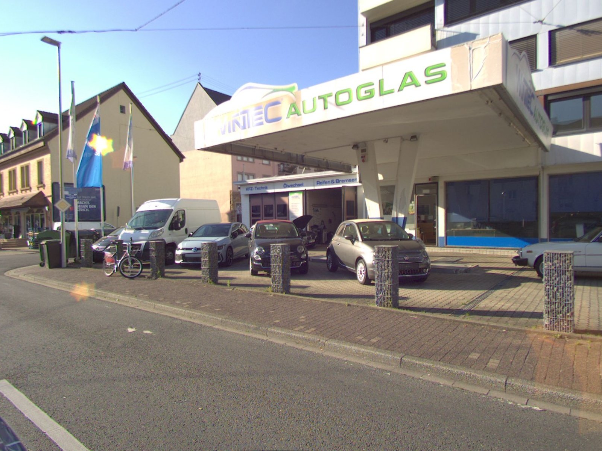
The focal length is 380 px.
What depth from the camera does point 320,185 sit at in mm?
21145

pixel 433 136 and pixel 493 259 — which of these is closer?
pixel 433 136

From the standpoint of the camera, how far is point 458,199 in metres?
16.5

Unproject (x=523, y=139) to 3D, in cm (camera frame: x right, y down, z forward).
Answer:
(737, -279, 1290)

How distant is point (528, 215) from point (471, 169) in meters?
2.67

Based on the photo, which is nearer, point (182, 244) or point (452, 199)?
point (182, 244)

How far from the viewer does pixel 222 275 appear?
10725mm

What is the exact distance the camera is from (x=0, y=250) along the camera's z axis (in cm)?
2613

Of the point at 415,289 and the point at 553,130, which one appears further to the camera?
the point at 553,130

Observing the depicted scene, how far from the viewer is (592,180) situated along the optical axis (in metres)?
13.8

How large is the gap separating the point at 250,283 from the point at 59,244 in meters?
9.22

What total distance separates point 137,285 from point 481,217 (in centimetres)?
1349

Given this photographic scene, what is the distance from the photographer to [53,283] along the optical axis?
33.9 feet

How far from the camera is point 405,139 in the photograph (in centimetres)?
1171

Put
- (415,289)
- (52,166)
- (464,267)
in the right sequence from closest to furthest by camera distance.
(415,289) < (464,267) < (52,166)

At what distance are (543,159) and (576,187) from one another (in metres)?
1.57

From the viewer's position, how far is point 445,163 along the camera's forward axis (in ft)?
52.5

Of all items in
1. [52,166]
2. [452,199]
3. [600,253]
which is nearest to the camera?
[600,253]

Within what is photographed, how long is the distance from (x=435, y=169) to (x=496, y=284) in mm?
8600

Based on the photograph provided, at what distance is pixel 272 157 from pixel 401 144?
14.9ft

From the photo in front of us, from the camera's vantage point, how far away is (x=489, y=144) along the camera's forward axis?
13.6 m

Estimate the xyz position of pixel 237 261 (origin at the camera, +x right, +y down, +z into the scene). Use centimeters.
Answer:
(-244, 133, 1433)

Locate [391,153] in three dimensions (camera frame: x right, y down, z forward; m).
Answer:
(3.55, -2.74, 14.99)
